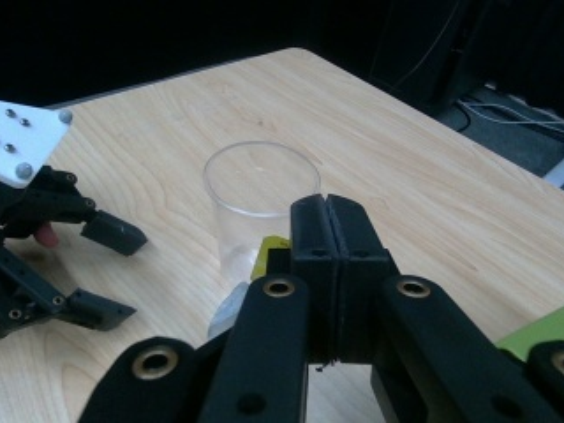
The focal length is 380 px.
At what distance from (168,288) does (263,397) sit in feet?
0.80

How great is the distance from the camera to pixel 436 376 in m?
0.05

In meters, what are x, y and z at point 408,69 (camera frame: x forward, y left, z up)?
(1.455, -0.482, 0.543)

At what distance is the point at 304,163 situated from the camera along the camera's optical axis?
0.820ft

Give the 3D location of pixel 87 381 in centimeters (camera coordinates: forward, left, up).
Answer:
(22.5, 11.5, -10.0)

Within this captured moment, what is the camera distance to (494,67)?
1.88 meters

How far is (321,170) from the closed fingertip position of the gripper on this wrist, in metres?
0.29

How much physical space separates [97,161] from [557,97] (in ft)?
6.73

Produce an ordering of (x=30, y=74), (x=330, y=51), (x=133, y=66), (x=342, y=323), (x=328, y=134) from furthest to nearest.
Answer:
(x=330, y=51)
(x=133, y=66)
(x=30, y=74)
(x=328, y=134)
(x=342, y=323)

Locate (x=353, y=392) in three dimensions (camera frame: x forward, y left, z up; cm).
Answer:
(23.9, -4.5, -11.3)

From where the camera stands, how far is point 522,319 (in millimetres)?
292

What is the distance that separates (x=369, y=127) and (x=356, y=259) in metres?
0.41

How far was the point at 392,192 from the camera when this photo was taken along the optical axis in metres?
0.38

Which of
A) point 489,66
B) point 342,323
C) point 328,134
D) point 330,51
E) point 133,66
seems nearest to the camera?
point 342,323

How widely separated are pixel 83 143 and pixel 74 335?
211mm

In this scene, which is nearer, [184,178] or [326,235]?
[326,235]

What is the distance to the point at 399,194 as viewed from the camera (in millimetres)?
382

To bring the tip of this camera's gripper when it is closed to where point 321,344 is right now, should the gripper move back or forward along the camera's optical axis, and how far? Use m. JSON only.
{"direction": "back", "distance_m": 0.030}

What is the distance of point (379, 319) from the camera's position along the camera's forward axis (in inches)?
2.97

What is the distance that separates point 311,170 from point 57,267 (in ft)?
0.64

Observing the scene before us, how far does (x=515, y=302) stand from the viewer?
0.30 metres

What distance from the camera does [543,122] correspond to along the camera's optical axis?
1.74 meters

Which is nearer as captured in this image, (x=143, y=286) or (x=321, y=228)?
(x=321, y=228)

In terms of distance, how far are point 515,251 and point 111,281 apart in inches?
13.42

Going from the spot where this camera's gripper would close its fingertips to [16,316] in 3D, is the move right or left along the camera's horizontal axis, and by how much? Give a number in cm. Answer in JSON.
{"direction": "left", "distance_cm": 14.3}

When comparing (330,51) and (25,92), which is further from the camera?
(330,51)

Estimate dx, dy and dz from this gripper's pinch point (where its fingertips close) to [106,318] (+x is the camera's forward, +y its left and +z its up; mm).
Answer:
(119, 116, -58)
